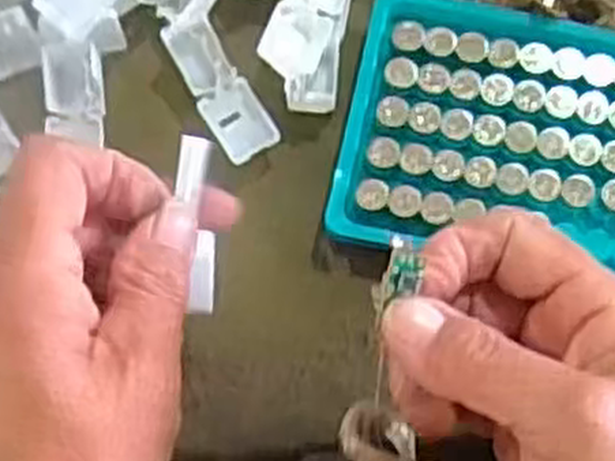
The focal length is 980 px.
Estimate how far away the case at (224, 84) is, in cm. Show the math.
Opposite edges: (173, 22), (258, 154)
Real span ≈ 5.6 cm
Span in the image = √((258 − 173)² + (154 − 22)²) = 157 px
Distance from the camera = focal length × real span ÷ span in the image = 980 × 5.6 ÷ 157 = 35.0 cm
